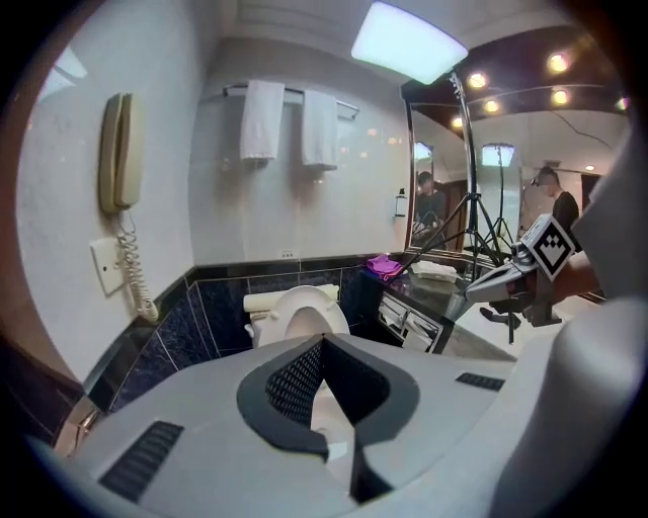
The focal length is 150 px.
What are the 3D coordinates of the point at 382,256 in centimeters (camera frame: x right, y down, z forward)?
(35.6, -0.4, 83.9)

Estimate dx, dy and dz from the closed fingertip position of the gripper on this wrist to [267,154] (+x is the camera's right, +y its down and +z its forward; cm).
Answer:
(-18.7, -40.8, 34.5)

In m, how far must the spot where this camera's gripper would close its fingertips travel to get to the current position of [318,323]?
0.492

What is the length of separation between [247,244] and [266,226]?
0.360 feet

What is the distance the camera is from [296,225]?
0.651 meters

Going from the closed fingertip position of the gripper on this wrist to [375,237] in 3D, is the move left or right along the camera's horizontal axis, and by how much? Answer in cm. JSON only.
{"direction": "right", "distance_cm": 30.0}

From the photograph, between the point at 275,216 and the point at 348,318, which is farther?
the point at 348,318

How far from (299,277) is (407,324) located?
0.519 meters

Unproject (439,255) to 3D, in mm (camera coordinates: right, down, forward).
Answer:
(761, -11, 827)

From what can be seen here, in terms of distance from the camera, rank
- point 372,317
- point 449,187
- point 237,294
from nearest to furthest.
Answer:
point 237,294
point 372,317
point 449,187

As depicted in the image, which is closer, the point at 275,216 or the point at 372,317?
the point at 275,216

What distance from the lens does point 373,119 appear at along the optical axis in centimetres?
65.0

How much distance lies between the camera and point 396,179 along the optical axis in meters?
0.787

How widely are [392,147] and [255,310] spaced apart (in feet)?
3.649

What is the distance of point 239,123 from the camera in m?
0.455

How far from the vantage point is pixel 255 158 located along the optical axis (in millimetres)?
448

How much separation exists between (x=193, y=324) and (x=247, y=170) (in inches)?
24.97

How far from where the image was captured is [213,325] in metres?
0.615

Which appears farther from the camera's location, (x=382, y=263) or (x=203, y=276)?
(x=382, y=263)

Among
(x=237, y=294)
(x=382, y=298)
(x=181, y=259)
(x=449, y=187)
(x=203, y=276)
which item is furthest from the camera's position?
(x=449, y=187)

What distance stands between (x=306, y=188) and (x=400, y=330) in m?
0.742

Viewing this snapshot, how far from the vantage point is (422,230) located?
0.913m

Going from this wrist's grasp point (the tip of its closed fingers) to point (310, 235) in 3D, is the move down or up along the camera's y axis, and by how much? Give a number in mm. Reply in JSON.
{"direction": "up", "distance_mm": 153}

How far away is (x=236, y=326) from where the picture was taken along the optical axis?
65.8cm

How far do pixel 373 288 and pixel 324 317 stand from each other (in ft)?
1.116

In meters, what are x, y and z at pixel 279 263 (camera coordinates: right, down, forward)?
(-0.176, 0.028, 0.664)

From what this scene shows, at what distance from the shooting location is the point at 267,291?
676 mm
